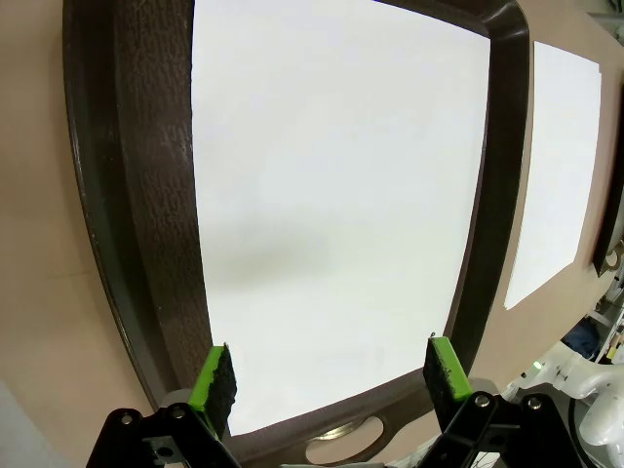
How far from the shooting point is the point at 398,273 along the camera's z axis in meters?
0.257

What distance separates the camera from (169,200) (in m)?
0.162

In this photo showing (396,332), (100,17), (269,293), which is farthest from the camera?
(396,332)

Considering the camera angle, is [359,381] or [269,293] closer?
[269,293]

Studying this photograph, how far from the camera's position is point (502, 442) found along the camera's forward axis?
8.8 centimetres

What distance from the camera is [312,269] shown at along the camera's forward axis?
8.62 inches

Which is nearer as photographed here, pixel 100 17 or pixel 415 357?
pixel 100 17

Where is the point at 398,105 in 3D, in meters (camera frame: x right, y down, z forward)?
(0.050, -0.088, 0.200)

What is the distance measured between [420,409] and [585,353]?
2.637 m

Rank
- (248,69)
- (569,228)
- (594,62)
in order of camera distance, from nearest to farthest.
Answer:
1. (248,69)
2. (594,62)
3. (569,228)

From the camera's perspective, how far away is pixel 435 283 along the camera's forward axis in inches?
11.20

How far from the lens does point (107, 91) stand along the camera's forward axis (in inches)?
4.97

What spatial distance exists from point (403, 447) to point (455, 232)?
1.060 ft

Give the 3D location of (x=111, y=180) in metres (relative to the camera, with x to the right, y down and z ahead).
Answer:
(-0.095, -0.032, 0.141)

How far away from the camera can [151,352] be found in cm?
18.0

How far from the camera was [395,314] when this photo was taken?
27.5 cm

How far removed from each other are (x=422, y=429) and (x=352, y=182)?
384mm

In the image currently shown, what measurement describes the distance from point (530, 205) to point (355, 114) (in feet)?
0.835

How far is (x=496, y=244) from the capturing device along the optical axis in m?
0.277

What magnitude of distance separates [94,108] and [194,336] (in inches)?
5.44

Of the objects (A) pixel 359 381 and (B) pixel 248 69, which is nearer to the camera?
(B) pixel 248 69

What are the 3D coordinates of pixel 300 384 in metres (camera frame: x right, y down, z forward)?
(-0.012, 0.104, 0.257)

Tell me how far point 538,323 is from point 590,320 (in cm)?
244.5
